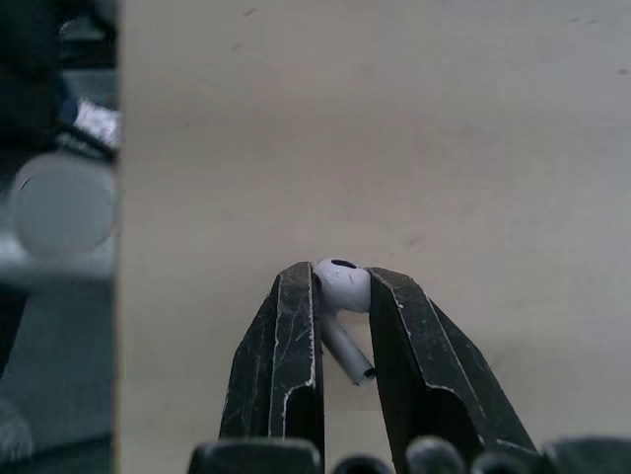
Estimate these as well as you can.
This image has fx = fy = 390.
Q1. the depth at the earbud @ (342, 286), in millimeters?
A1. 91

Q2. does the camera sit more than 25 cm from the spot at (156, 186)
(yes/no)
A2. no

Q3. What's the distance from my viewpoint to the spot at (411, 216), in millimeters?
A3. 113

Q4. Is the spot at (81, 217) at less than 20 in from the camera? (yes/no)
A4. yes

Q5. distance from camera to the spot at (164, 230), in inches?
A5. 4.1

